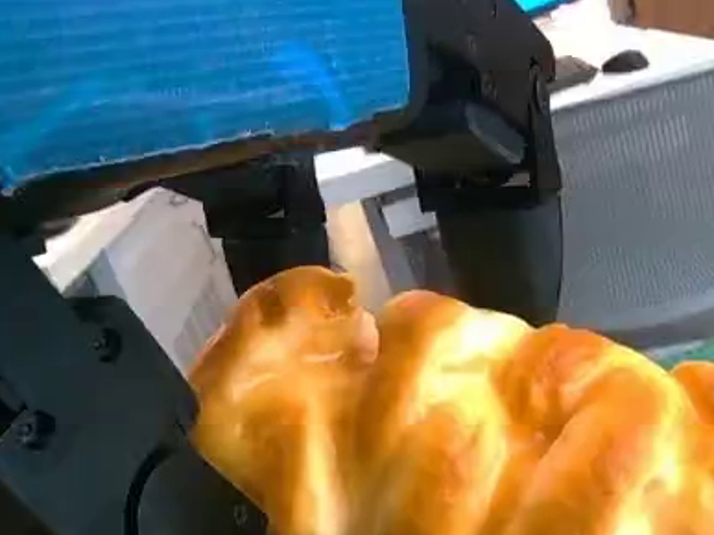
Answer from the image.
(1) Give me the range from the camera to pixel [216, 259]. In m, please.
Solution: Pixel [216, 259] sits about 2.20 m away.
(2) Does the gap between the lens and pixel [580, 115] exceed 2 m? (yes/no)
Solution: No.
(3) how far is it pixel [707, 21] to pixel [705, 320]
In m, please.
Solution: Looks like 3.42 m.
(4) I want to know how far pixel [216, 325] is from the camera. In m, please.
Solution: Approximately 2.02 m.
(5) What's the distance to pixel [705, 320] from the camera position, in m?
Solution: 1.05 m, roughly.
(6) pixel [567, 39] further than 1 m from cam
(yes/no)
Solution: Yes.
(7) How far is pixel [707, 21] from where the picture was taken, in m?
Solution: Somewhere near 3.82 m.
